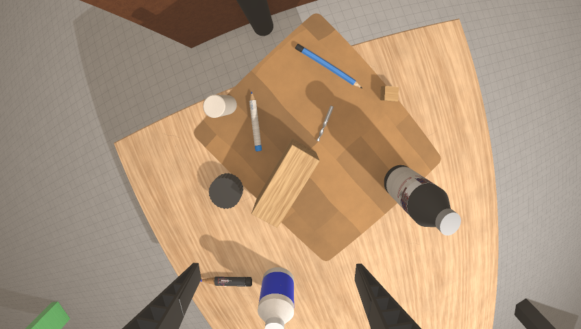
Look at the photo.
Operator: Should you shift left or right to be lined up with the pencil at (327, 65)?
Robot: Right
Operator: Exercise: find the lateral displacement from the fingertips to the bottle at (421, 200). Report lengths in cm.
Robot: 18 cm right
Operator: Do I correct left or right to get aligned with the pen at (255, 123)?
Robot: Left
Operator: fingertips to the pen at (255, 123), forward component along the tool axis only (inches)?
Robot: 11 in
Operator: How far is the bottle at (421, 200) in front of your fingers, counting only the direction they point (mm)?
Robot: 159 mm
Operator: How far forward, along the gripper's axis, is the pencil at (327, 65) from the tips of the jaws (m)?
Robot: 0.29 m
